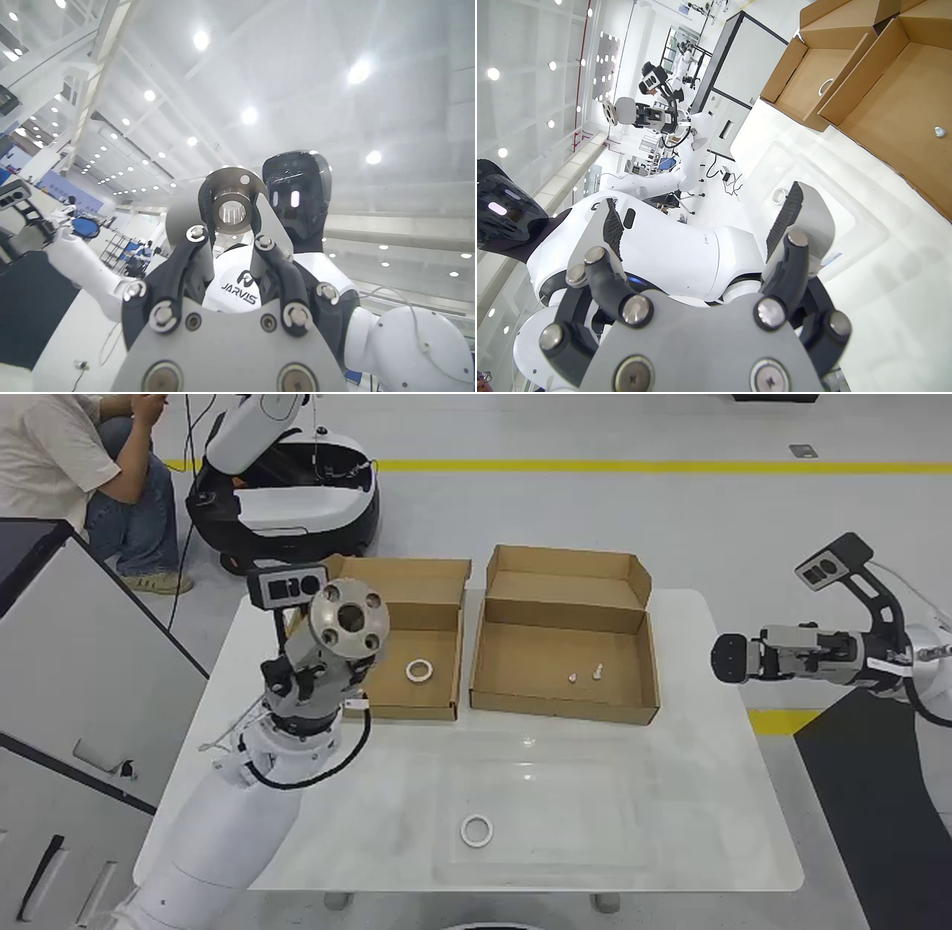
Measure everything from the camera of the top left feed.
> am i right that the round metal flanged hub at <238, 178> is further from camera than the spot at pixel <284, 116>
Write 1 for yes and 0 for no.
0
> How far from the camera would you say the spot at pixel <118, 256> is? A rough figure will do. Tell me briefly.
The spot at pixel <118, 256> sits about 559 centimeters away.
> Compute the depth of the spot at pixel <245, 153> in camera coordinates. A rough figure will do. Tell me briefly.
About 572 centimeters.
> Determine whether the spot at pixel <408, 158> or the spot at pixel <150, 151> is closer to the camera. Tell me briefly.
The spot at pixel <408, 158> is closer to the camera.
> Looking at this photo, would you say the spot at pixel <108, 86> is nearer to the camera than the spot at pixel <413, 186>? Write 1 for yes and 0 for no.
0
